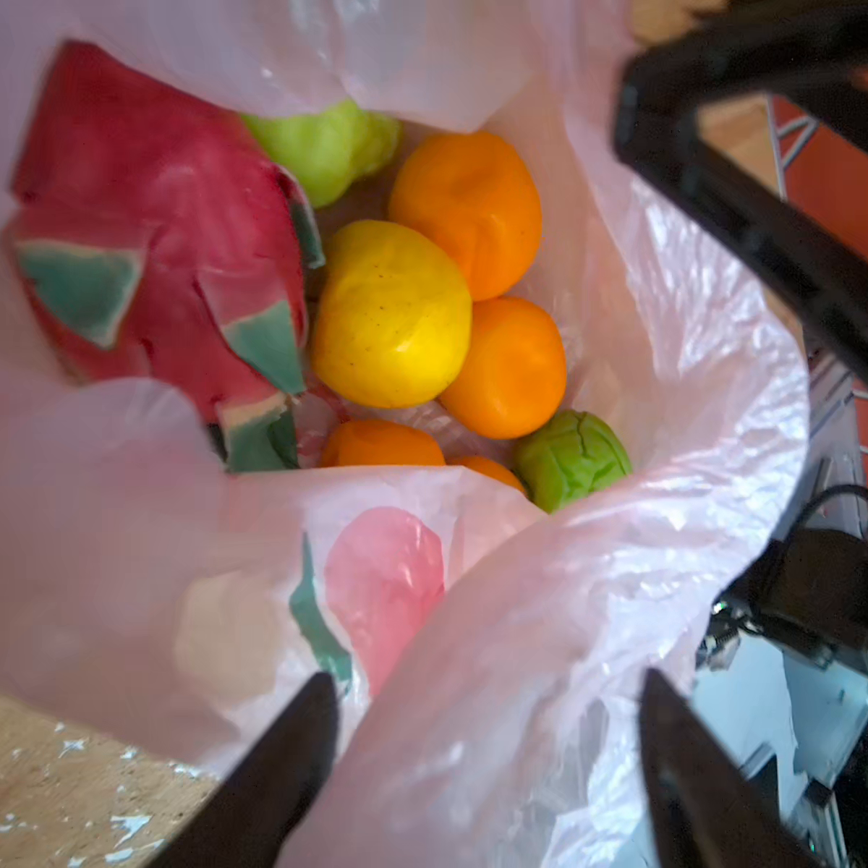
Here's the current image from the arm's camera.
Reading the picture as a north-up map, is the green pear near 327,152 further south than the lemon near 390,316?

No.

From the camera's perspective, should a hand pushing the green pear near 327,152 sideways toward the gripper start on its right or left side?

Left.

